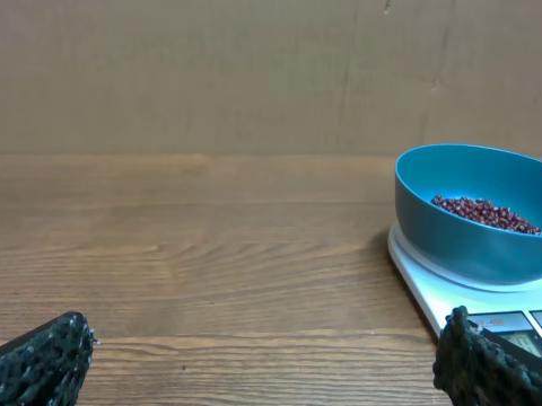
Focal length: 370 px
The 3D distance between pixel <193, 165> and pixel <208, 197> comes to 110 mm.
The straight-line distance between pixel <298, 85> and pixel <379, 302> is 369 mm.
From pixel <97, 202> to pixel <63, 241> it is 85 mm.
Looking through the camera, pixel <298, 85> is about 572 mm away.
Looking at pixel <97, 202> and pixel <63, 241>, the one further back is pixel <97, 202>.
